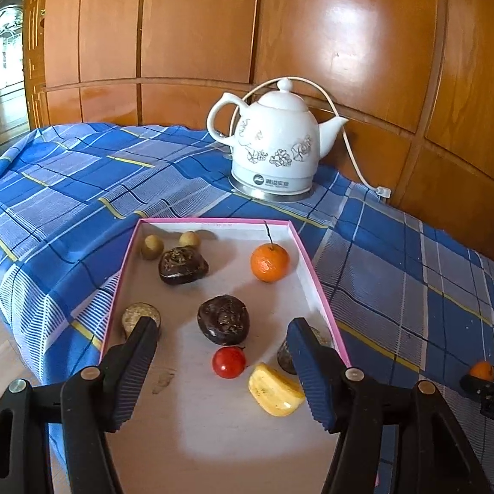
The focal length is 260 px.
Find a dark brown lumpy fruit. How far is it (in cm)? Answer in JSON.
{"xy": [223, 319], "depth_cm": 21.0}
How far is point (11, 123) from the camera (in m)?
2.66
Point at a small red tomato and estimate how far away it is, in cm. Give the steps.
Pixel: (228, 362)
Edges: (211, 362), (247, 362)
Apparent size = 247 − 211 = 36 px
Real size ≈ 2.6 cm
Depth = focal length × real size ÷ apparent size = 260 × 2.6 ÷ 36 = 18.8 cm
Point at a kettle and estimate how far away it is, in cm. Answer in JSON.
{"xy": [274, 146], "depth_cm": 36.4}
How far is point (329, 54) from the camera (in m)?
0.39
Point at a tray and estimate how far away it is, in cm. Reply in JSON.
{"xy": [223, 445], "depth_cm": 15.1}
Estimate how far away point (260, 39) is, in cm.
43.8
